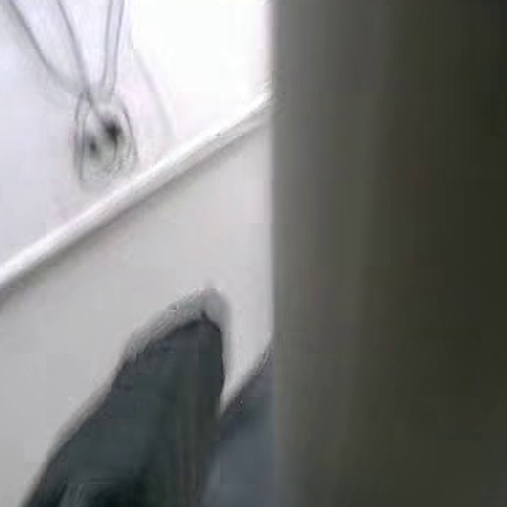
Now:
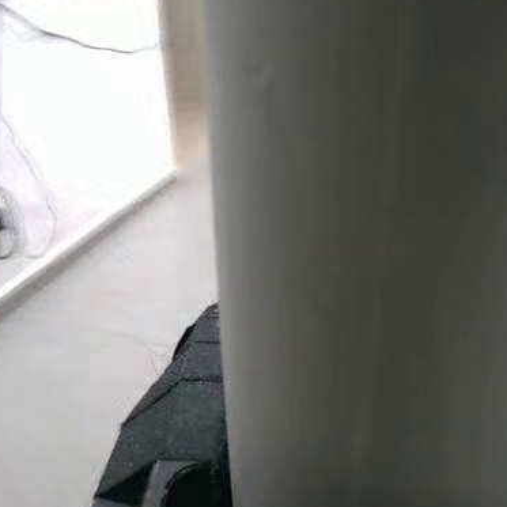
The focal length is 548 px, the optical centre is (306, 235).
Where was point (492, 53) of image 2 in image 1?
out of view
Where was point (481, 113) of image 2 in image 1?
out of view
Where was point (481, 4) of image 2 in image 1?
out of view
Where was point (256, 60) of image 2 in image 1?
moved
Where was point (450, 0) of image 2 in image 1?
out of view
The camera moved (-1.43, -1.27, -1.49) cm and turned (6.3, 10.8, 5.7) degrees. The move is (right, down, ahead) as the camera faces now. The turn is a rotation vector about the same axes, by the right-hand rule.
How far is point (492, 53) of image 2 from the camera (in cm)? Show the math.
In image 1: out of view, so can't triangulate
Estimated depth ≈ 4.5 cm
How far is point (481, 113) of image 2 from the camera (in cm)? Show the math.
In image 1: out of view, so can't triangulate
Estimated depth ≈ 4.7 cm
